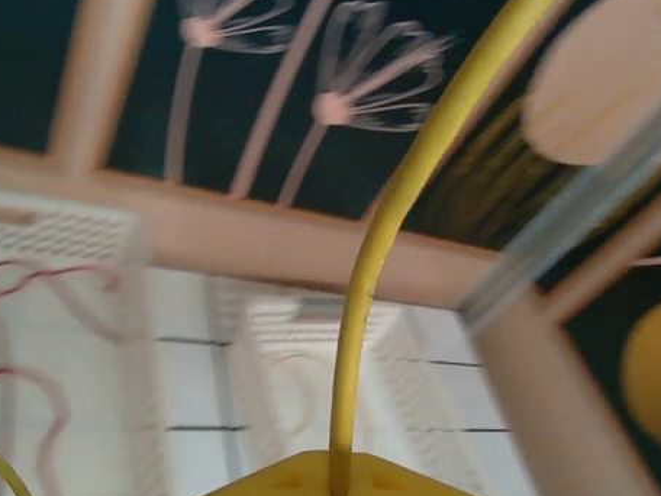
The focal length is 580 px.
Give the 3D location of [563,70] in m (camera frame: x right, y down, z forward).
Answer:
(0.243, -0.185, 0.605)

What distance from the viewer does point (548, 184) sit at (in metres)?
0.743

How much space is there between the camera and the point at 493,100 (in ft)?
2.013

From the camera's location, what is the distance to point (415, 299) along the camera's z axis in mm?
855

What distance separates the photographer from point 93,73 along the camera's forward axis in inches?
18.86

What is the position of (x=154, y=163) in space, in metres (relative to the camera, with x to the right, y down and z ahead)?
(-0.172, -0.082, 0.562)

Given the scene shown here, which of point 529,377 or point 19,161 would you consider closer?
point 19,161

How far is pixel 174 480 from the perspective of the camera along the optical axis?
0.493 meters

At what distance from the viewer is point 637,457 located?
0.663 m

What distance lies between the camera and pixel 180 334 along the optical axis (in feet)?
1.975

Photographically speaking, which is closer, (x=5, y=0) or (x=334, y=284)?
(x=5, y=0)

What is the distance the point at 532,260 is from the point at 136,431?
58.1cm

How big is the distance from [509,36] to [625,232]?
75.3 cm

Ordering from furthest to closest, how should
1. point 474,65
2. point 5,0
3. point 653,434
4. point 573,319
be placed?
1. point 573,319
2. point 653,434
3. point 5,0
4. point 474,65

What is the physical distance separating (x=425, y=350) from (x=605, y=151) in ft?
1.120

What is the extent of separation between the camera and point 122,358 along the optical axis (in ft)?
1.762

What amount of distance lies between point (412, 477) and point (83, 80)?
19.22 inches

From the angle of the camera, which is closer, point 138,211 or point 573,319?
point 138,211

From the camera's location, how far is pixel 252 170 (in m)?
0.601

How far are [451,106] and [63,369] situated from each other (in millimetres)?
527

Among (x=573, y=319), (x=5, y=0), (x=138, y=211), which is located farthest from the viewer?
(x=573, y=319)

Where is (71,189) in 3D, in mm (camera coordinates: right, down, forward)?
(-250, -57, 552)

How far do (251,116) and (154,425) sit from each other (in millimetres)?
293
